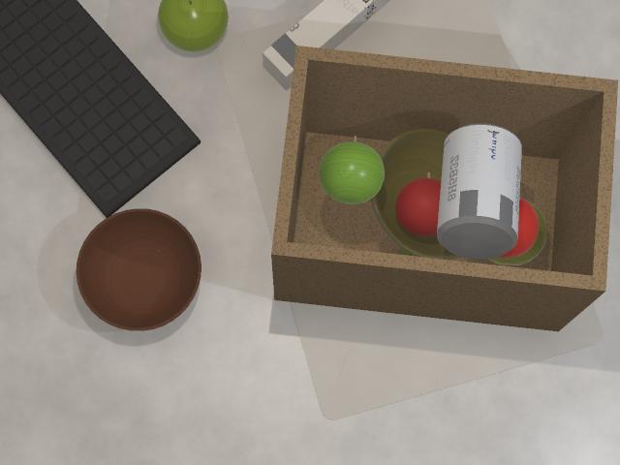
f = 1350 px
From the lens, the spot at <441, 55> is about 4.9 ft away.
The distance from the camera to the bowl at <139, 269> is 4.7 ft.
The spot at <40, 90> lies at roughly 4.8 ft from the camera.
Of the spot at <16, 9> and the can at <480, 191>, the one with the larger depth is the spot at <16, 9>.
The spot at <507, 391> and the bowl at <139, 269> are 1.3 ft apart.
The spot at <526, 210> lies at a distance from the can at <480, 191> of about 0.3 ft.
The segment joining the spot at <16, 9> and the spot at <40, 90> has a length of 0.3 ft.
